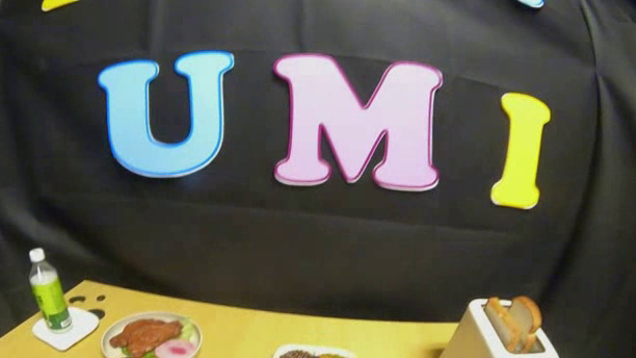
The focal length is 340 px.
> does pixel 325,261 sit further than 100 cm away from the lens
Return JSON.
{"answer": false}
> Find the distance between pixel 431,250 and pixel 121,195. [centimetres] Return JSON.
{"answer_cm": 77}
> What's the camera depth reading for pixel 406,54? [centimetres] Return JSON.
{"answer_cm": 71}
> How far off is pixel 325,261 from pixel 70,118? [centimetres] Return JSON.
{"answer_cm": 78}
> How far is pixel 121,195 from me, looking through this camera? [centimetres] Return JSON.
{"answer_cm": 74}
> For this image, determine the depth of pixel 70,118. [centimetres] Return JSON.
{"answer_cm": 71}
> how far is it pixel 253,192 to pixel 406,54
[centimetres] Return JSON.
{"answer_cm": 50}
